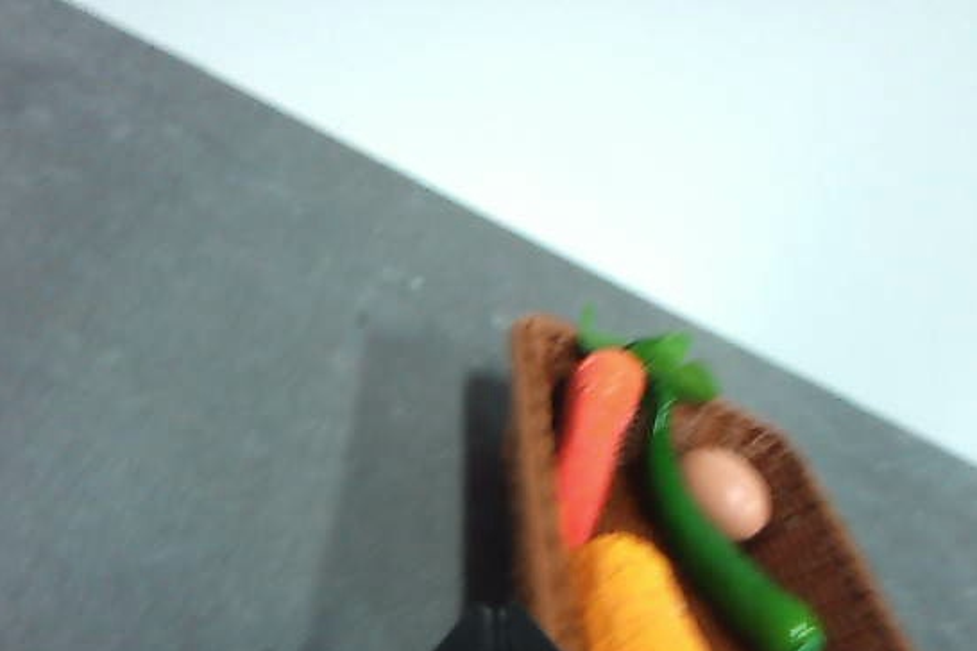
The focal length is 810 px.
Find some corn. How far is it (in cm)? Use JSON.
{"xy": [659, 646], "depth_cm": 26.3}
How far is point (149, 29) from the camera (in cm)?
65.2
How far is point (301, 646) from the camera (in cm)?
28.0
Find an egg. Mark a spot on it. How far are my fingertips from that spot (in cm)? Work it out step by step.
Where the fingertips would meet: at (503, 625), depth ≈ 12.3 cm
Egg: at (725, 492), depth ≈ 43.9 cm
Ahead = object depth - fingertip depth = 43.9 - 12.3 = 31.6 cm
Right of the fingertips ≈ 12.3 cm
Down from the fingertips ≈ 0.4 cm
Total distance = √(ahead² + right² + down²) = √(31.6² + 12.3² + 0.4²) = 33.9 cm
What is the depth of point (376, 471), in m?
0.375
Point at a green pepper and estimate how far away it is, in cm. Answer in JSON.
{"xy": [714, 555], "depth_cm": 40.3}
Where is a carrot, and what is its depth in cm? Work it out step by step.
Location: (596, 440)
Opposite edges: (563, 437), (620, 456)
Size in pixels = √((620 - 563)² + (456 - 437)²) = 60 px
True size ≈ 2.9 cm
Distance = focal length · true size / size in pixels = 810 · 2.9 / 60 = 39.1 cm
